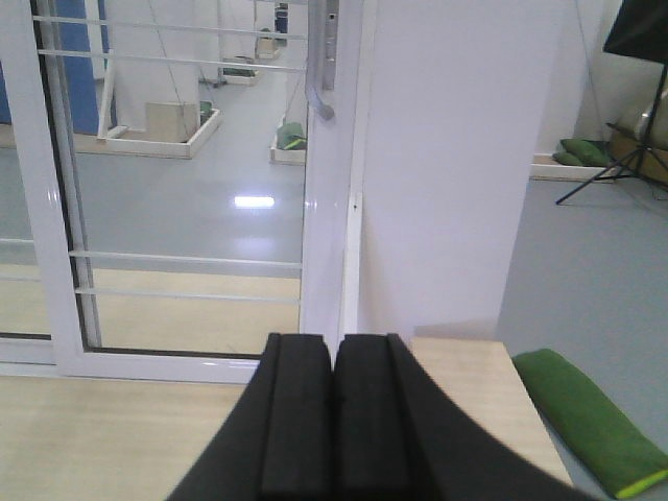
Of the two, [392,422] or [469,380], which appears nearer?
[392,422]

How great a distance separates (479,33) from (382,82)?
8.79 inches

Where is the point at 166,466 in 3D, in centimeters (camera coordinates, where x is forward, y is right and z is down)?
(116.0, -37.5, 52.4)

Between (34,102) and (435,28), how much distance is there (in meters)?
0.92

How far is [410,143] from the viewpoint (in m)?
1.19

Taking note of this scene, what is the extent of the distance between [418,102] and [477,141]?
0.538 feet

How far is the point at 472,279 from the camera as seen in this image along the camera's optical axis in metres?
1.31

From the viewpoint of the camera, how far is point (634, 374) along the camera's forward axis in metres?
1.61

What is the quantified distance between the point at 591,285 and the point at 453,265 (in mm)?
1152

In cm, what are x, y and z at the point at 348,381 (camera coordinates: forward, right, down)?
(9.5, 0.2, 2.8)

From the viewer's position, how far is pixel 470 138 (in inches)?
46.56

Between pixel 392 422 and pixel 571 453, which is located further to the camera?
pixel 571 453

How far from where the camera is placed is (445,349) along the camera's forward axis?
4.206ft

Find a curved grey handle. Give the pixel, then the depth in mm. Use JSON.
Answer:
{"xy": [315, 87], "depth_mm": 1132}

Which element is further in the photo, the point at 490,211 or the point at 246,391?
the point at 490,211

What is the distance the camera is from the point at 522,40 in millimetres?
1111

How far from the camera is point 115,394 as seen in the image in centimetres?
137.1

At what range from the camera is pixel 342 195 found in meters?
1.23
